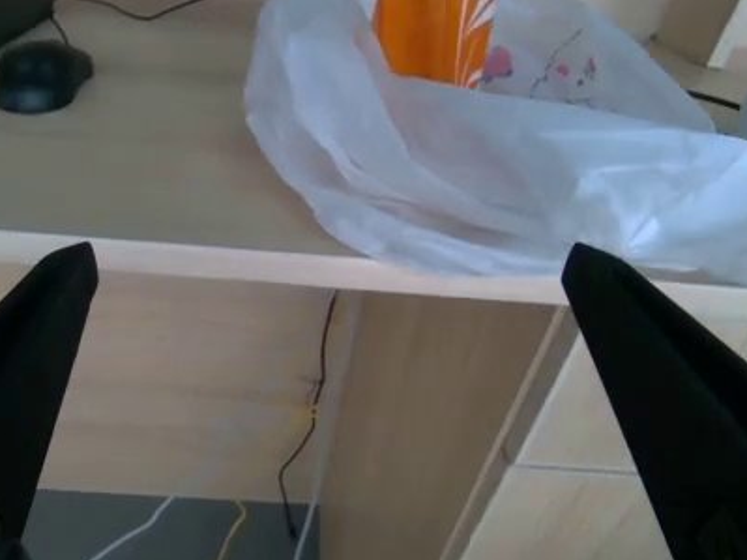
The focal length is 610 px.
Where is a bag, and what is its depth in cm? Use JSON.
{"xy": [459, 180], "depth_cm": 24.9}
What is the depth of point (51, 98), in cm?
40.0
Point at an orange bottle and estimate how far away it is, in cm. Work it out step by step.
Location: (433, 15)
Edge pixels: (378, 1), (493, 13)
Size in the image = sqrt((493 - 378)**2 + (13 - 1)**2) = 116 px
True size ~ 5.5 cm
Depth = focal length * true size / size in the image = 610 * 5.5 / 116 = 28.9 cm
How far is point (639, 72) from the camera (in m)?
0.358
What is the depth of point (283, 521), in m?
1.167
